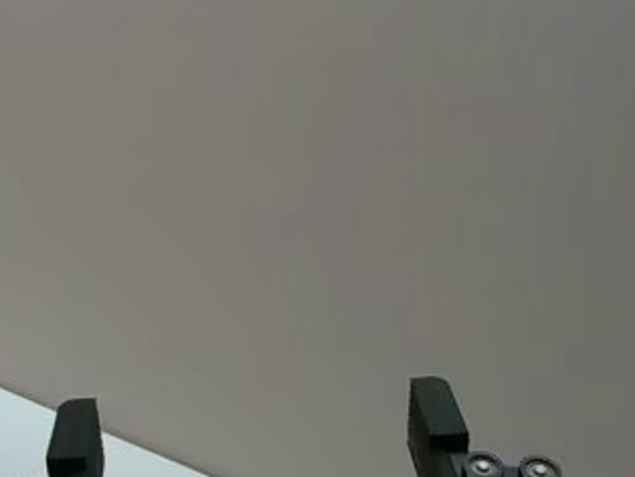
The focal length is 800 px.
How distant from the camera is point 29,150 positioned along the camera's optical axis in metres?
0.499

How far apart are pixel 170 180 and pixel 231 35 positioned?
0.306ft

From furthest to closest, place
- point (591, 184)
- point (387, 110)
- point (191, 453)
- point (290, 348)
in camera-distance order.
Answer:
point (191, 453) → point (290, 348) → point (387, 110) → point (591, 184)

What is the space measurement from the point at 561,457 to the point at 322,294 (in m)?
0.143

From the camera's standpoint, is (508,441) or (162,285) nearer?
(508,441)

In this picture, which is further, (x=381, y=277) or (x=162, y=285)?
(x=162, y=285)

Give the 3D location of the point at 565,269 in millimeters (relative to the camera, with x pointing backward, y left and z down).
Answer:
(-396, -117, 14)

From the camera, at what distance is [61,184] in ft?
1.620

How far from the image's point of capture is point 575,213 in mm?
390

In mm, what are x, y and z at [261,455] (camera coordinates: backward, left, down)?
(-472, 33, 126)

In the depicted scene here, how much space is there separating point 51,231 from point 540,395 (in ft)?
1.006

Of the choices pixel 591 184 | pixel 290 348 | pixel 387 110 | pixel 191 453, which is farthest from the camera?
pixel 191 453

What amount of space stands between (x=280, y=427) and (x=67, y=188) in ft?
0.646

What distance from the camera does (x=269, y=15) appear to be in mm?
428

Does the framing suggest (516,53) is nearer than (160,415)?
Yes

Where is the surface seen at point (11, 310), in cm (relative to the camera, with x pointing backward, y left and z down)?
(-52.5, 20.7, 4.9)

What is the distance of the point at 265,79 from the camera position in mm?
434

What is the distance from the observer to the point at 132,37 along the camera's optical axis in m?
0.459

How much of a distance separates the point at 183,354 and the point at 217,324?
0.105 ft

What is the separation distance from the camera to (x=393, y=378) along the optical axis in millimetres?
436

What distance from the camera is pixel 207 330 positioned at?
472mm

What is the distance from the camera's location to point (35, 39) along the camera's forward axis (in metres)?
0.484

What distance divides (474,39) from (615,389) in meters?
0.180
